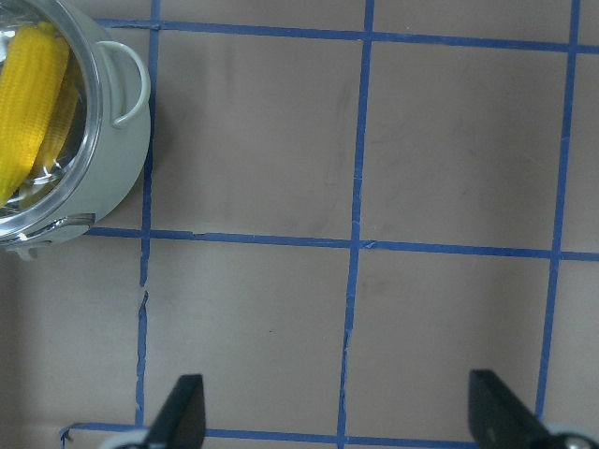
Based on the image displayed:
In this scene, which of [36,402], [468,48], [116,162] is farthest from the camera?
[36,402]

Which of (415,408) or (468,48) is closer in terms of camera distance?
(468,48)

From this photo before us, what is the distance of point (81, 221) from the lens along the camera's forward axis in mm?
418

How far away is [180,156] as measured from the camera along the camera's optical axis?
19.71 inches

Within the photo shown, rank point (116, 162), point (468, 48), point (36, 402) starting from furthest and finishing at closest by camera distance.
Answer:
point (36, 402) > point (468, 48) > point (116, 162)

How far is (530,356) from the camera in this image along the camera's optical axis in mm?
520

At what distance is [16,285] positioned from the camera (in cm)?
51.2

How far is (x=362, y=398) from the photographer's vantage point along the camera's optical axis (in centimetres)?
52.3

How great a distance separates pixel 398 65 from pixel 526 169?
0.625 feet

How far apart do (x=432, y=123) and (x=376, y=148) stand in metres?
0.070

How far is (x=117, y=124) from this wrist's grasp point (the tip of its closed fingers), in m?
0.313

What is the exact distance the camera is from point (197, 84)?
494 mm

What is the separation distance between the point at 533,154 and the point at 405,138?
148 mm

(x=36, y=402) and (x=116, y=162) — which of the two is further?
(x=36, y=402)

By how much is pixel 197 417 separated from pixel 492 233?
0.455 meters

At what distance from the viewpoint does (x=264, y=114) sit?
0.497 metres

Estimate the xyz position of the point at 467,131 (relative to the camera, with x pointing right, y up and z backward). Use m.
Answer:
(0.191, 0.109, -0.498)

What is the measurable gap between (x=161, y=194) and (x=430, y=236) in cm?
31.6

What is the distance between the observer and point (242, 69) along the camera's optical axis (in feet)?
1.618

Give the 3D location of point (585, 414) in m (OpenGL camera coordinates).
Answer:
(0.347, -0.230, -0.525)

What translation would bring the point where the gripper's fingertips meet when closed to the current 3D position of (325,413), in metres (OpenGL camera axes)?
(0.017, -0.169, -0.364)

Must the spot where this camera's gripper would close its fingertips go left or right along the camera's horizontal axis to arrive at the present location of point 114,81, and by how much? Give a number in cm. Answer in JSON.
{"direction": "left", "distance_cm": 17.4}

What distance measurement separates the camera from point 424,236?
0.508 metres

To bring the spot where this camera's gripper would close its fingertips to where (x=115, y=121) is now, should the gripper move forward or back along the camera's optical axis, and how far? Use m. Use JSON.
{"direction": "forward", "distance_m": 0.215}

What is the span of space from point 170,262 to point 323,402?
0.814 feet

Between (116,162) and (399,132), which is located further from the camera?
(399,132)

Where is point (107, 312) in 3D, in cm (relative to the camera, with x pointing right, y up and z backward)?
(-23.0, -10.3, -51.5)
